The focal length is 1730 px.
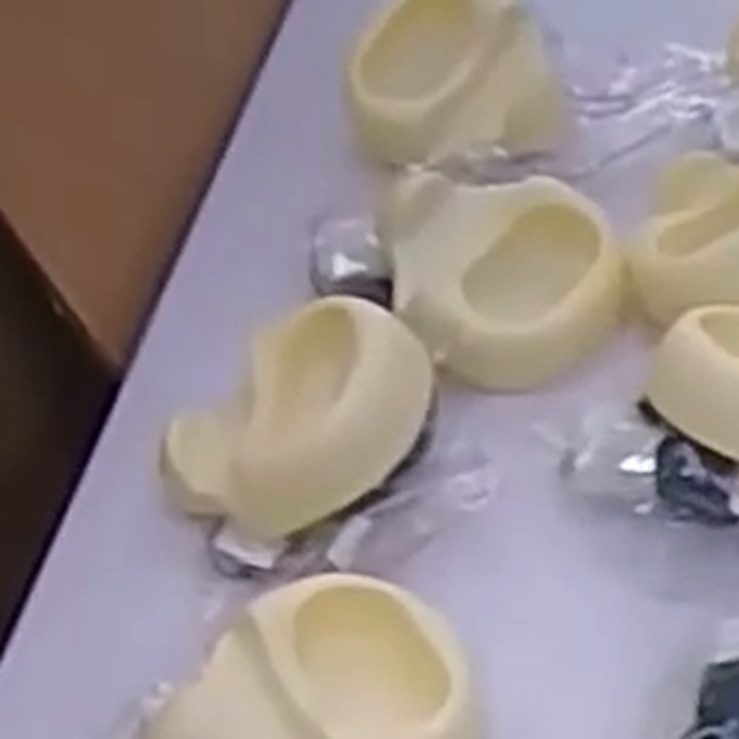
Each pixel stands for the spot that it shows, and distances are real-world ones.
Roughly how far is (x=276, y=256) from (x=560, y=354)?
0.102 meters

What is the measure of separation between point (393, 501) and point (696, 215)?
0.421 feet

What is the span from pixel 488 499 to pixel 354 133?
0.583 ft

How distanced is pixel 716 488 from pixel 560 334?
85mm

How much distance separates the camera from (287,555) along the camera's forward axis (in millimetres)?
453

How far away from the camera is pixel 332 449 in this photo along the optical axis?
0.443 m

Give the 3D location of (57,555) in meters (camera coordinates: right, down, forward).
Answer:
(-0.088, 0.052, 0.502)

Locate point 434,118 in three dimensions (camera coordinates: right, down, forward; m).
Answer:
(0.021, -0.081, 0.560)

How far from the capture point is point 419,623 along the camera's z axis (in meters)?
0.410

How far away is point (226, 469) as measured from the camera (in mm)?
465

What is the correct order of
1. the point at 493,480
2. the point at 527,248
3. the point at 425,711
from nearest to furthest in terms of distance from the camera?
the point at 425,711, the point at 493,480, the point at 527,248

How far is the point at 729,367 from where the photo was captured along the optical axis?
1.411ft

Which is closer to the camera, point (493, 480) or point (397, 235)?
point (493, 480)

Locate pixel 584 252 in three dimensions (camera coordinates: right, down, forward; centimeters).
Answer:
(6.2, -3.4, 49.6)

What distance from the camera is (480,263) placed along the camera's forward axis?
1.648ft

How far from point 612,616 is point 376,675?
0.073 metres

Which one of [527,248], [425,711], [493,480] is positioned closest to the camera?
[425,711]

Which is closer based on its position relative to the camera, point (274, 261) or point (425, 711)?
point (425, 711)

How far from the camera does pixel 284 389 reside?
0.472 meters

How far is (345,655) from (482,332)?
122 mm

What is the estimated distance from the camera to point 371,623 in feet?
1.362

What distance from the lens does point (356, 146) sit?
0.576 meters

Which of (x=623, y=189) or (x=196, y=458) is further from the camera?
(x=623, y=189)
